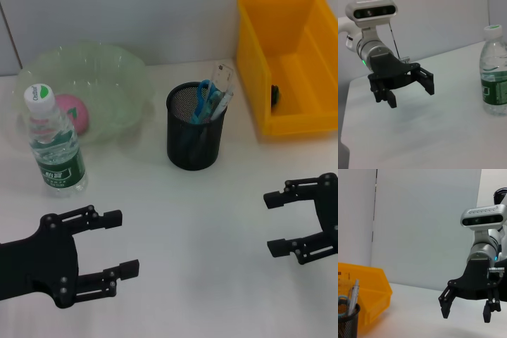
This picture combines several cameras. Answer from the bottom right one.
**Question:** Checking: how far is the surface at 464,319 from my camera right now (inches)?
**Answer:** 23.5 inches

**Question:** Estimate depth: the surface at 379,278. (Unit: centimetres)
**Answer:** 56.3 centimetres

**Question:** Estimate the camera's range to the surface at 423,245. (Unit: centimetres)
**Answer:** 84.1 centimetres

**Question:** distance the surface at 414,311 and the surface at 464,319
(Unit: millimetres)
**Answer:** 141 millimetres

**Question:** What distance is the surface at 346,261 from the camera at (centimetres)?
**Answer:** 73.4 centimetres

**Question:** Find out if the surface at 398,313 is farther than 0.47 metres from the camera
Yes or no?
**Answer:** yes

